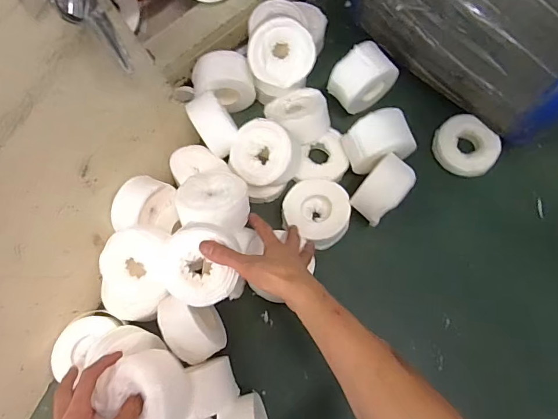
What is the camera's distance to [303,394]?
568 mm

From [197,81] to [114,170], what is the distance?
0.669 feet

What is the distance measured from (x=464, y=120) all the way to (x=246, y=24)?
1.309 ft

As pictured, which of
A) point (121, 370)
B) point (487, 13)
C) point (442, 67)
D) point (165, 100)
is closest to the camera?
point (121, 370)

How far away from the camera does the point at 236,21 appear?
66.5 cm

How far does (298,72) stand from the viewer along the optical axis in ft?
2.020

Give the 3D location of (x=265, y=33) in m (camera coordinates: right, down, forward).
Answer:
(-0.020, -0.257, 0.589)

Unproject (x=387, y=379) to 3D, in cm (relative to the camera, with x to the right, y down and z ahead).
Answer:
(8.2, 12.8, 30.4)

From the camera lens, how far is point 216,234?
18.66 inches

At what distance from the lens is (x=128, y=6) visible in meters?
0.631

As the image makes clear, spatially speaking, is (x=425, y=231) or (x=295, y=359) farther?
(x=425, y=231)

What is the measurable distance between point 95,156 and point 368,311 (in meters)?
0.466

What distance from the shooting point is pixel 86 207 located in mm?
521

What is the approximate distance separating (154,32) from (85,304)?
1.445 feet

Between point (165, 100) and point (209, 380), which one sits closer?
point (209, 380)

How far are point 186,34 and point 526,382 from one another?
2.372 ft

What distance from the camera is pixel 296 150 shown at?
23.94 inches

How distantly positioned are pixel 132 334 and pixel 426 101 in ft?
1.939

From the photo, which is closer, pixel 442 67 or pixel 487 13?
pixel 487 13

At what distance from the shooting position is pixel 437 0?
558mm

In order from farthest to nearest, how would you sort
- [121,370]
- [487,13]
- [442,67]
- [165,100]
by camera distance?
[442,67], [165,100], [487,13], [121,370]

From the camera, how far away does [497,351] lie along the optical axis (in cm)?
58.1

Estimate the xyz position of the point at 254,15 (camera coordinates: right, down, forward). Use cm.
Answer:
(-3.9, -31.6, 65.7)
